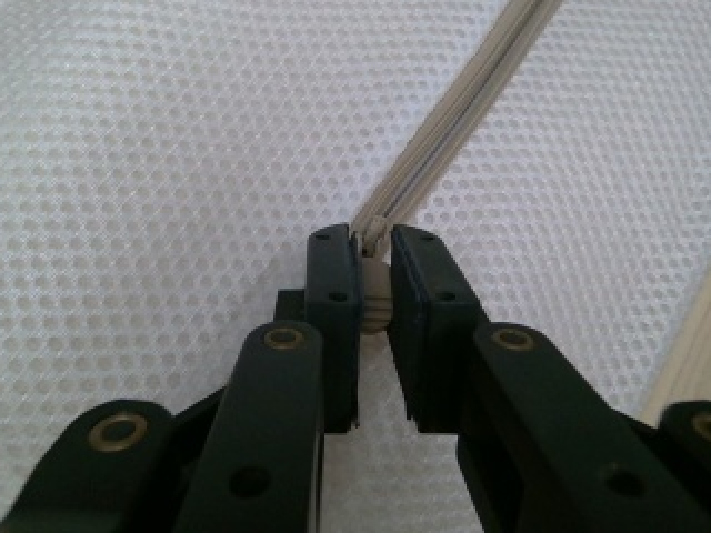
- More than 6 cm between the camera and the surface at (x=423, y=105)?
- yes
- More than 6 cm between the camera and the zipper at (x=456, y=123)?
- yes
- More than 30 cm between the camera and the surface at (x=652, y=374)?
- no
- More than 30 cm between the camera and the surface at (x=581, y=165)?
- no
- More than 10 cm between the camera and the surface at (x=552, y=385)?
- no
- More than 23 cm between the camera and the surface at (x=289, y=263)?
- no
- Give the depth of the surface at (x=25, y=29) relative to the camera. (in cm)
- 12.3 cm
